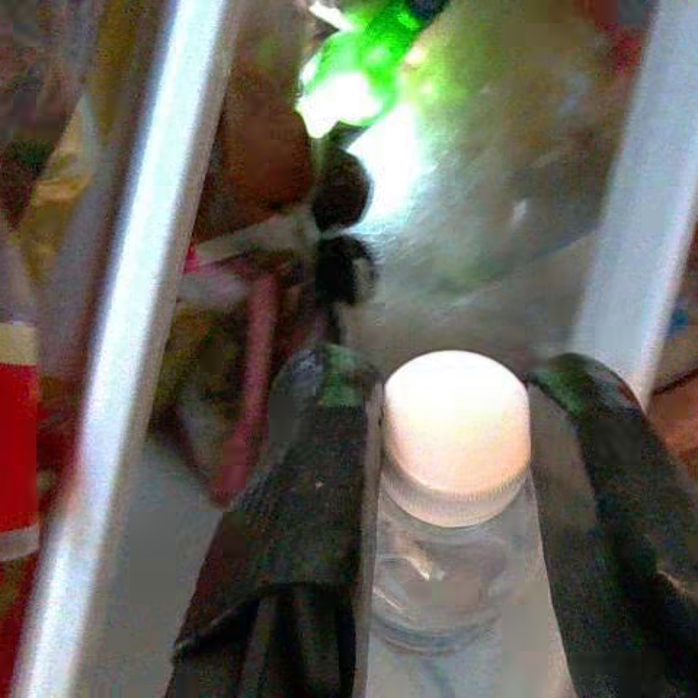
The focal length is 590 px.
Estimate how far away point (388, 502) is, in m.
0.108
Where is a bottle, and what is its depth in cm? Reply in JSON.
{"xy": [442, 388], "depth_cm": 9.5}
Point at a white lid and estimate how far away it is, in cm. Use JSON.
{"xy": [455, 429], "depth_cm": 9.3}
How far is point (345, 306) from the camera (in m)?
0.427
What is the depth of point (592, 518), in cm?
6.6
